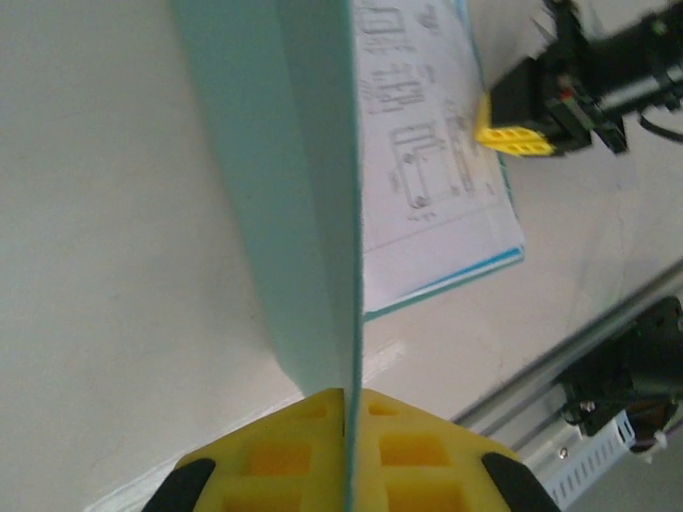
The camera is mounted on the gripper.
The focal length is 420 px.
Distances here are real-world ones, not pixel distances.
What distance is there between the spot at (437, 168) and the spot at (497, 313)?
About 5.5 inches.

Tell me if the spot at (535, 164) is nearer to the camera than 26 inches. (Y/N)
Y

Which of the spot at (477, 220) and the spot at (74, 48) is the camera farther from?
The spot at (477, 220), by depth.

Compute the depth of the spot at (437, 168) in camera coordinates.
It's about 13.8 inches away.

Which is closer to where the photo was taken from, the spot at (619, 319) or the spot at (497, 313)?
Should be the spot at (497, 313).

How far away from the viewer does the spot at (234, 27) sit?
Around 10.0 inches.

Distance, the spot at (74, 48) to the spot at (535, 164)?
Around 14.8 inches, point to point.

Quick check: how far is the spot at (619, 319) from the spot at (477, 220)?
Around 8.5 inches.

